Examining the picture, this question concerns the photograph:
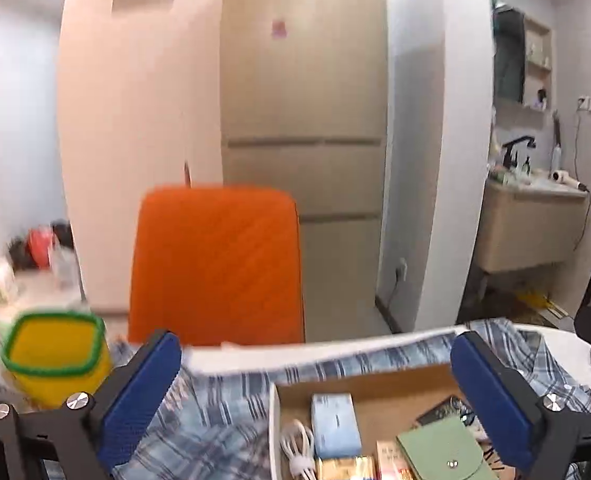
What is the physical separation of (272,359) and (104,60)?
1519 mm

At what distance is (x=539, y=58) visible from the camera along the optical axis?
1293 millimetres

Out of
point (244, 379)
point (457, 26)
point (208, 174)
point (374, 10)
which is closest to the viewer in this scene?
point (244, 379)

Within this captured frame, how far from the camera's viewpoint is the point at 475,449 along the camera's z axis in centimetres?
22.0

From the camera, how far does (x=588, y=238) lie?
4.368 ft

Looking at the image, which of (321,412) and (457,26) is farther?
(457,26)

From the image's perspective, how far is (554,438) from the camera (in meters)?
0.043

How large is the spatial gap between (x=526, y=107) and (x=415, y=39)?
0.873 meters

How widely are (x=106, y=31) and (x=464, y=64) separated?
61.77 inches

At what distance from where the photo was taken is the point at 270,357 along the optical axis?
16.54 inches

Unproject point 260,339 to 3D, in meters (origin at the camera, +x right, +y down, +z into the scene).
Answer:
(-0.070, 0.193, 0.609)

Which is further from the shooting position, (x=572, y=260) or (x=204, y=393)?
(x=572, y=260)

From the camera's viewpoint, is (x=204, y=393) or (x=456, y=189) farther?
(x=456, y=189)

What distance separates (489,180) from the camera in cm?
119.9

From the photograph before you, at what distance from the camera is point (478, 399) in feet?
0.258

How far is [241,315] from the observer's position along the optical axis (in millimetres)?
616

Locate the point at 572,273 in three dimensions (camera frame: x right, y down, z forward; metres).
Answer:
(1.717, 0.215, 1.458)

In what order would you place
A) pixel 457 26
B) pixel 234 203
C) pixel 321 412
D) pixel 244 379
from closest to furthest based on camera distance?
pixel 321 412, pixel 244 379, pixel 234 203, pixel 457 26

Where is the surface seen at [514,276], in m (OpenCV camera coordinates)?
(1.508, 0.259, 1.862)

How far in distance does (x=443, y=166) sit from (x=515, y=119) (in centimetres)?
91.8

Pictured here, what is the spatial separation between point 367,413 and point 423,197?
1083 mm

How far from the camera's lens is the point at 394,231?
154.9cm

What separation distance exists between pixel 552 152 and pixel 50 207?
4188mm
